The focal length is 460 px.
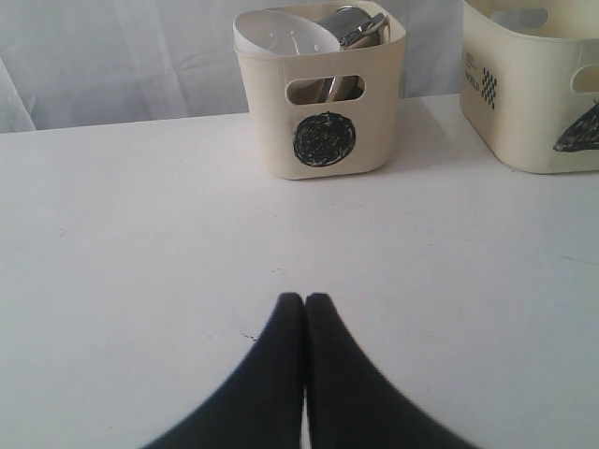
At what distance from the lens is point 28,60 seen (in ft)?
2.44

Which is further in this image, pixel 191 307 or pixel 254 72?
pixel 254 72

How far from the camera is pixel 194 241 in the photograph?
1.462 feet

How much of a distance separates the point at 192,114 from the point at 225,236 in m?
0.41

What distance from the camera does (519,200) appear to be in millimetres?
456

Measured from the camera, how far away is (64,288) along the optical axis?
403 millimetres

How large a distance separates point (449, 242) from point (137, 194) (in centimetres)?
34.6

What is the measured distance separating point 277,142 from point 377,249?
16.4cm

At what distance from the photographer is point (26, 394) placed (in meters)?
0.31

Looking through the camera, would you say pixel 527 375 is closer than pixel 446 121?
Yes

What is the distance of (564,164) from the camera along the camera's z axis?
474 millimetres

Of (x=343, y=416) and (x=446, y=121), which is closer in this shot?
(x=343, y=416)

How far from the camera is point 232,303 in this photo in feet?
1.21

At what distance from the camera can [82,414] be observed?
0.973 ft

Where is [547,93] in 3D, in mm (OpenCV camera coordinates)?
(231, -103, 431)

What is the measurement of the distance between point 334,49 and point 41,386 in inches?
15.81

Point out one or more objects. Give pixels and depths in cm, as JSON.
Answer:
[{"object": "circle bin", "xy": [323, 112], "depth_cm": 46.9}, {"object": "triangle bin", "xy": [533, 84], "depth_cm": 43.5}]

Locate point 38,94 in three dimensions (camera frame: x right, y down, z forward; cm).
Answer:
(-43.0, -18.1, 77.4)
